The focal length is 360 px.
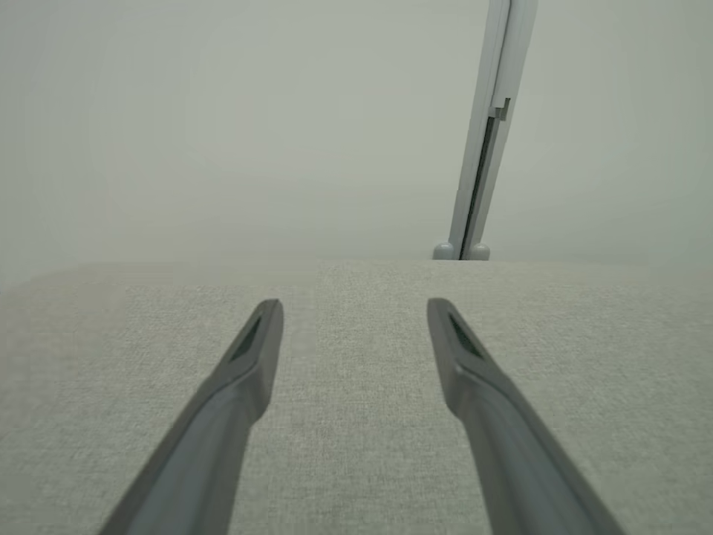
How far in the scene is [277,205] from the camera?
0.681 m

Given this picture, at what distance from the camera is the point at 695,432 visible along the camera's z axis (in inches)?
7.67

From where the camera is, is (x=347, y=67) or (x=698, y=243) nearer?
(x=347, y=67)

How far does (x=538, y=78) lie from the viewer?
58.1cm

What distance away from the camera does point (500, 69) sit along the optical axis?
58.4cm

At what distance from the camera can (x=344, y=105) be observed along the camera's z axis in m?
0.603

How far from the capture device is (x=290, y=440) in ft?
0.620

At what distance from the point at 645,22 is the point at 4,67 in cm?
99.9

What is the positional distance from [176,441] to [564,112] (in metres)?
0.725

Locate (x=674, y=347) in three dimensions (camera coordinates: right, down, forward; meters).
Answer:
(0.243, 0.061, 0.261)

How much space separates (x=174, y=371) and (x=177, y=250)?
1.799 feet

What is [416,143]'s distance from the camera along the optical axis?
0.634 m

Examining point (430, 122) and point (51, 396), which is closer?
point (51, 396)

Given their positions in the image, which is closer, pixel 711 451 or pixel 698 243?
pixel 711 451

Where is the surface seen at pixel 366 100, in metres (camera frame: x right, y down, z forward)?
(0.017, -0.271, 0.600)

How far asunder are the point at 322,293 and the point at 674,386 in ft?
0.869

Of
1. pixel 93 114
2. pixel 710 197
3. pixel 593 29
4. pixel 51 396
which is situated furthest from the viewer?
pixel 710 197

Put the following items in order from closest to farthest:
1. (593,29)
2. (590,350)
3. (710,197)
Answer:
(590,350) < (593,29) < (710,197)

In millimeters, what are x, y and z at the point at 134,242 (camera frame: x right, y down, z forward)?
(-432, -48, 711)

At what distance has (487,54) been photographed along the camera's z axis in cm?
57.2

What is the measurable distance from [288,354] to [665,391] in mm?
249

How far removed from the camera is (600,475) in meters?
0.172

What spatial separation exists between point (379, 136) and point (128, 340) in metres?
0.501
